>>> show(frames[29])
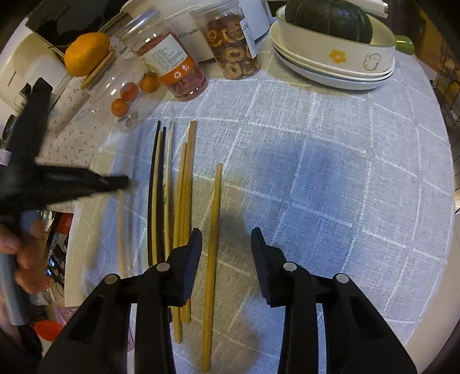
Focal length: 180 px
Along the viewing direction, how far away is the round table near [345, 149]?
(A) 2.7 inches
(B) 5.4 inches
B
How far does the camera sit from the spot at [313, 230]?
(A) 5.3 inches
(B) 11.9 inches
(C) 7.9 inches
A
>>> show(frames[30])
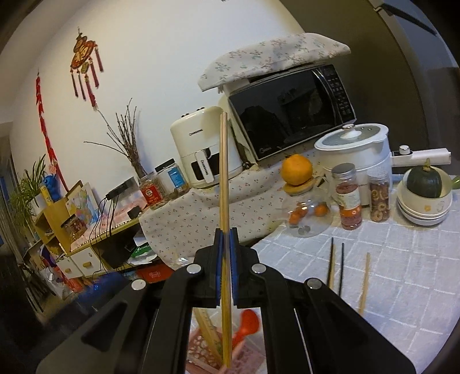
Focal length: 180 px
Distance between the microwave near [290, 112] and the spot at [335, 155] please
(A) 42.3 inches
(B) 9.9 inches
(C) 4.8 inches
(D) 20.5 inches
B
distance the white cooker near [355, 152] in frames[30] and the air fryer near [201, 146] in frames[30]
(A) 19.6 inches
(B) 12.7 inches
A
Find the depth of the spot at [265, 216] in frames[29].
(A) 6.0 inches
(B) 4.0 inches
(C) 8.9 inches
A
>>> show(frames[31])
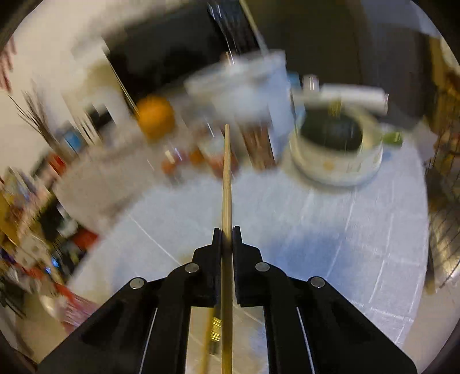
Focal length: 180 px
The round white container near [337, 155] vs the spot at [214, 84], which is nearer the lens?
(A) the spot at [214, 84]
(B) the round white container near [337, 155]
B
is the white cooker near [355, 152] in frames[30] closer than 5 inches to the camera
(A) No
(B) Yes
A
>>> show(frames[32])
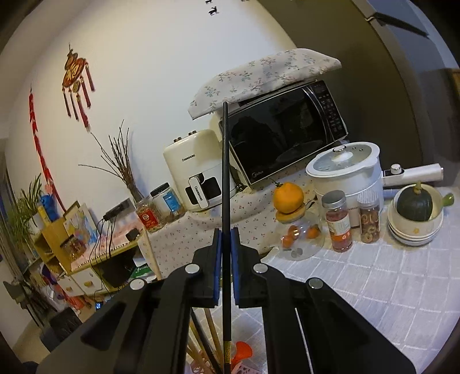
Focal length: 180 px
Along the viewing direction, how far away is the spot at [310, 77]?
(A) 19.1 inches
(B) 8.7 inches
A
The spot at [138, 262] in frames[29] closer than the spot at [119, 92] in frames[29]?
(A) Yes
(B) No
A
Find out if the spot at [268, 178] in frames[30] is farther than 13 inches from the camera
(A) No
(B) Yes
B
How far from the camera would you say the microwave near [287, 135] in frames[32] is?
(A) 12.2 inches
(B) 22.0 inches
B
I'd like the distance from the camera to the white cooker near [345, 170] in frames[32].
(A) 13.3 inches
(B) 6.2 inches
A
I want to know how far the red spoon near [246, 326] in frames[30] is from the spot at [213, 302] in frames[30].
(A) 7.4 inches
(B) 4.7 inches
B
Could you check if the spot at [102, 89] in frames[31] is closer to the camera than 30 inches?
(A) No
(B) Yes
B
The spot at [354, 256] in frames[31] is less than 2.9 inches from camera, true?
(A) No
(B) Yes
A
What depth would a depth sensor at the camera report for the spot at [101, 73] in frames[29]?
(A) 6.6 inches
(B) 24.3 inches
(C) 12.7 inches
A
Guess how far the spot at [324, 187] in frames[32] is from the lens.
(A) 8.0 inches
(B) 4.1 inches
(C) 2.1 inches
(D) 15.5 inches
D
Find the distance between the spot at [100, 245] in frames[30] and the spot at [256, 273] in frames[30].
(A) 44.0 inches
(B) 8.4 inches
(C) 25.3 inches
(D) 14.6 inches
A
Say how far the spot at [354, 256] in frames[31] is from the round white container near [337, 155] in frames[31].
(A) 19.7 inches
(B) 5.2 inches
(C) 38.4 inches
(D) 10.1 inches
B
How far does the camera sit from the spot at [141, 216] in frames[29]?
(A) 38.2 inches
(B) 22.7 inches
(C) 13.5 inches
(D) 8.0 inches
D
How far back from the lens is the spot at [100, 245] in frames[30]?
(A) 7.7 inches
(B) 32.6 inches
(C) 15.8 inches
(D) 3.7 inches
B
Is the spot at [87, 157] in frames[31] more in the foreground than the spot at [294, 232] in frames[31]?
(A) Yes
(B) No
B
